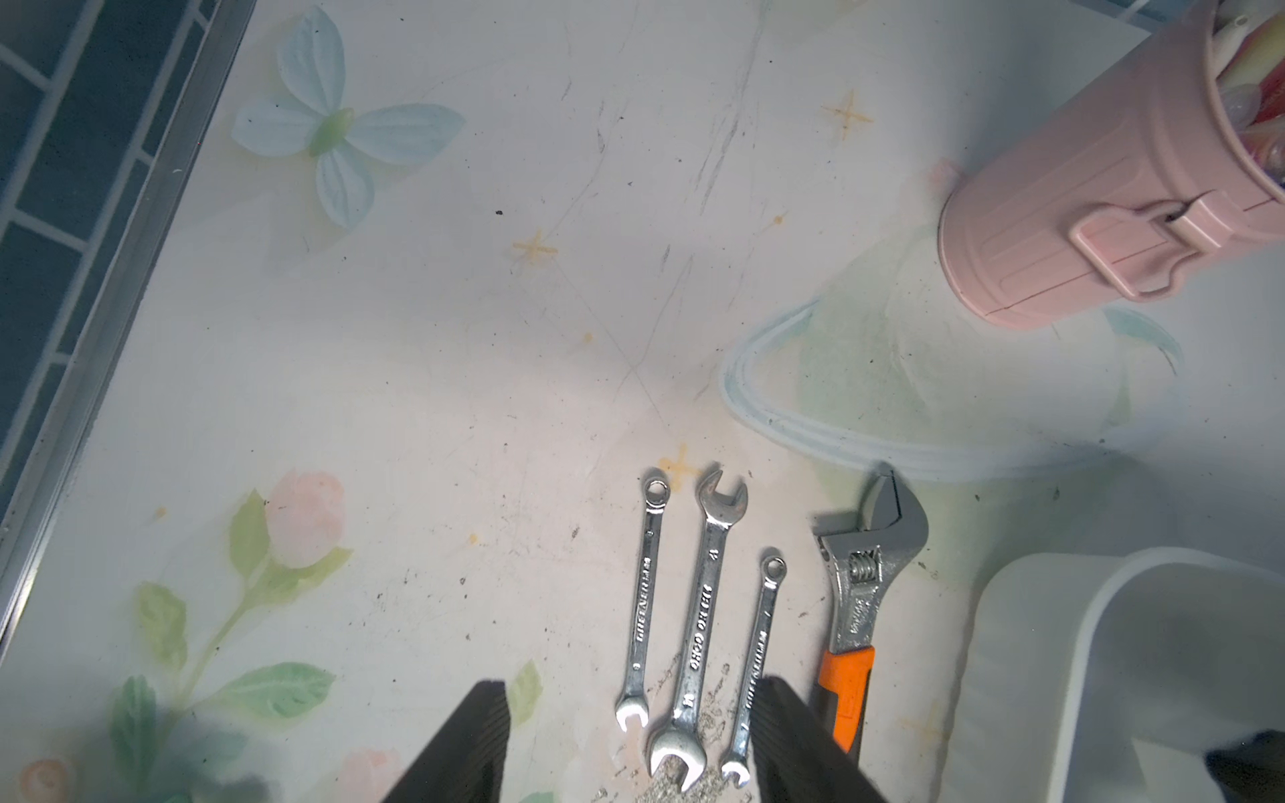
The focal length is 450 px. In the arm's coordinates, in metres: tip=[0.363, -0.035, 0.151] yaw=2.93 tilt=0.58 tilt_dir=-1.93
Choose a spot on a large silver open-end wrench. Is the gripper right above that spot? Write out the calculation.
Large silver open-end wrench: pixel (675, 740)
Where the gripper would land: (605, 553)
Error right in the picture ≈ 0.035 m
Error up in the picture ≈ -0.087 m
Picture right, in the arm's axes = (cos(yaw), sin(yaw)) = (cos(2.93), sin(2.93)) = (-0.978, 0.210)
Picture up, in the arm's axes = (-sin(yaw), cos(yaw)) = (-0.210, -0.978)
Move = error right × picture right + error up × picture up = 0.035 × (-0.978, 0.210) + (-0.087) × (-0.210, -0.978) = (-0.016, 0.092) m
Goal = tip + move = (0.363, -0.035) + (-0.016, 0.092) = (0.347, 0.057) m
Distance to move = √((-0.016)² + 0.092²) = 0.093 m
Lined up (within 0.02 m)? 0.093 ≥ 0.02, so no
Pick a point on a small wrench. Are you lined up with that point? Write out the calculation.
Small wrench: pixel (631, 706)
Where the gripper would land: (605, 553)
Error right in the picture ≈ 0.013 m
Error up in the picture ≈ -0.072 m
Picture right, in the arm's axes = (cos(yaw), sin(yaw)) = (cos(2.93), sin(2.93)) = (-0.978, 0.210)
Picture up, in the arm's axes = (-sin(yaw), cos(yaw)) = (-0.210, -0.978)
Move = error right × picture right + error up × picture up = 0.013 × (-0.978, 0.210) + (-0.072) × (-0.210, -0.978) = (0.002, 0.073) m
Goal = tip + move = (0.363, -0.035) + (0.002, 0.073) = (0.365, 0.038) m
Distance to move = √(0.002² + 0.073²) = 0.073 m
Lined up (within 0.02 m)? 0.073 ≥ 0.02, so no
